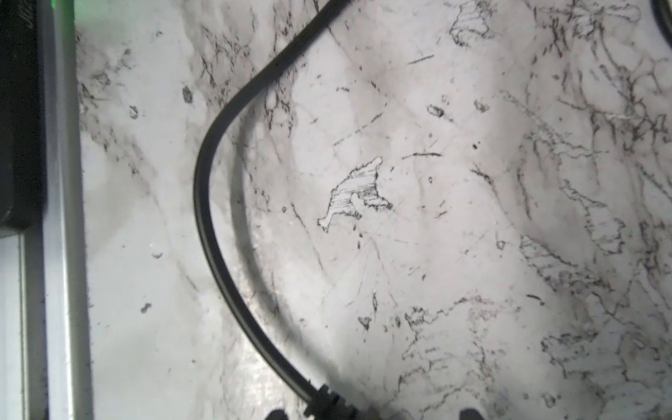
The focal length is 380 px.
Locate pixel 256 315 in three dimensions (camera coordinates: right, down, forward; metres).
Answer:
(-0.027, 0.035, 0.135)

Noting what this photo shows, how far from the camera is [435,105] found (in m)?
0.138

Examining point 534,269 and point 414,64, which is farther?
point 414,64

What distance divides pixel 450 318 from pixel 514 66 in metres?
0.090

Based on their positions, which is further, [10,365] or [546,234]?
[10,365]

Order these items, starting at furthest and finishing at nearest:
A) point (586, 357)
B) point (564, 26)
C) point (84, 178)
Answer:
point (84, 178) > point (564, 26) > point (586, 357)

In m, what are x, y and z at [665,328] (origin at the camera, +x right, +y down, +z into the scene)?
(0.108, 0.036, 0.111)

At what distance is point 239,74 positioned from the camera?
15.4 cm

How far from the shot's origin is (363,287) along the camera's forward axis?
0.427ft

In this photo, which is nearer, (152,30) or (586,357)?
(586,357)

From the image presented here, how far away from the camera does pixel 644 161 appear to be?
121 millimetres

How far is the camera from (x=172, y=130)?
15.4 cm

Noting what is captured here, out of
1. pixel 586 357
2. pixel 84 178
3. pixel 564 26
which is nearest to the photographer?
pixel 586 357

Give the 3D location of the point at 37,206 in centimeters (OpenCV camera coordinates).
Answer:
(-11.1, -0.1, 15.3)

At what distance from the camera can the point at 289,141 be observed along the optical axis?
145 millimetres

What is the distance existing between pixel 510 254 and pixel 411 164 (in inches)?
1.80

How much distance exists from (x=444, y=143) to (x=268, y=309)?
84mm

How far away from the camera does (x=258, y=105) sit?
150 mm

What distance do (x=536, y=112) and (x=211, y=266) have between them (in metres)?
0.125

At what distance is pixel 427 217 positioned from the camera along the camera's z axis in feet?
0.429

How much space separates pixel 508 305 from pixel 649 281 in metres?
0.048

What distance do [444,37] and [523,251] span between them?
0.265 feet

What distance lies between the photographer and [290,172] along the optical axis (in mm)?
142
